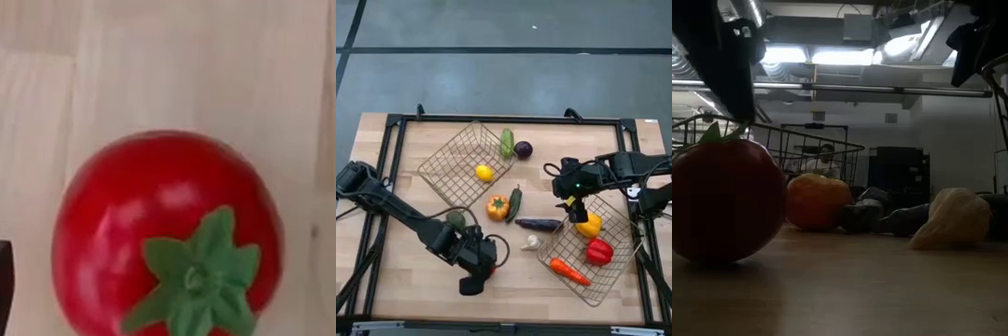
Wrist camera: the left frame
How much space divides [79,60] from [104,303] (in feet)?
0.351

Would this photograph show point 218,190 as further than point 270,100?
No

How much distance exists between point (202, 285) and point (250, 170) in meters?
0.039

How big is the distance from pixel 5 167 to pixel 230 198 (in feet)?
0.324

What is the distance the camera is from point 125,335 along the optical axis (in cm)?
13.9

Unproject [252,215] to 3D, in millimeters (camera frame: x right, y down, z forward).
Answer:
(22, 13, 147)

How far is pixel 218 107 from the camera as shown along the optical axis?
0.219 m

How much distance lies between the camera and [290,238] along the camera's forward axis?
0.722 ft

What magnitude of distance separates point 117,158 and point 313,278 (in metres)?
0.111

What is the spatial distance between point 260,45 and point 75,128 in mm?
83

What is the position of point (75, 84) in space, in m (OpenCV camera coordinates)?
(-0.036, -0.033, 0.210)

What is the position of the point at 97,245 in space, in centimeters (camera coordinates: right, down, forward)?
(-1.9, 2.0, 13.9)

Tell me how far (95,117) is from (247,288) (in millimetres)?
98

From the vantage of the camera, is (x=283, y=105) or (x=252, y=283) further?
(x=283, y=105)

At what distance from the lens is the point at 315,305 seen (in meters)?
0.220

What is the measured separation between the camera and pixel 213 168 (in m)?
0.147

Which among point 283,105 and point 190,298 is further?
point 283,105

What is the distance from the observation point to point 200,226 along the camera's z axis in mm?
136

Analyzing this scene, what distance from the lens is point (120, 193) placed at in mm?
141

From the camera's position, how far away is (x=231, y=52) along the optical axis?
221 millimetres

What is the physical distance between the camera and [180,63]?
0.713 ft
